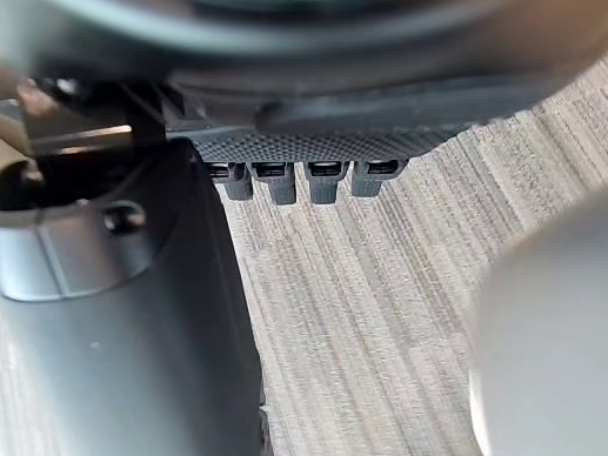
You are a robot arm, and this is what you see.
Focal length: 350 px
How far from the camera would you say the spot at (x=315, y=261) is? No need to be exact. 658 millimetres
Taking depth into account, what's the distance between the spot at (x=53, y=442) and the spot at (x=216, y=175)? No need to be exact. 977 millimetres
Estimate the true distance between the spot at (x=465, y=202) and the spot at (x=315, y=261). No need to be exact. 271 millimetres
